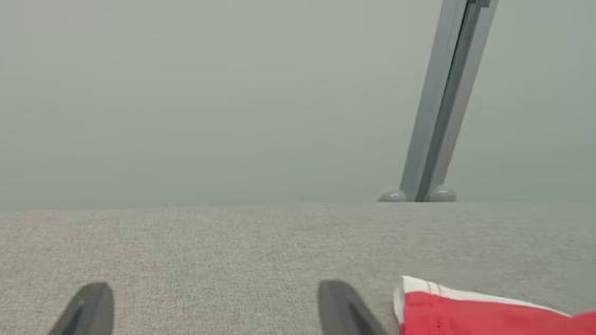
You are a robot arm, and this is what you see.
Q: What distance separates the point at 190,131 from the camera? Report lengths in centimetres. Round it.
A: about 64 cm
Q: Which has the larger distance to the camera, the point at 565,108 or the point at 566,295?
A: the point at 565,108
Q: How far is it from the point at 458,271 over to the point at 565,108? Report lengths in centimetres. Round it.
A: about 52 cm
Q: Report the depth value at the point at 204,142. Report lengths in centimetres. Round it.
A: about 65 cm
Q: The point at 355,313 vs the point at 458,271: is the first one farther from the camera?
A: nope
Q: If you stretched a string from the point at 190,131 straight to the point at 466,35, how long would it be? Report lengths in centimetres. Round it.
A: about 35 cm
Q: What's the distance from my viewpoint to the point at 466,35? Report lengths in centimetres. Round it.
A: about 68 cm
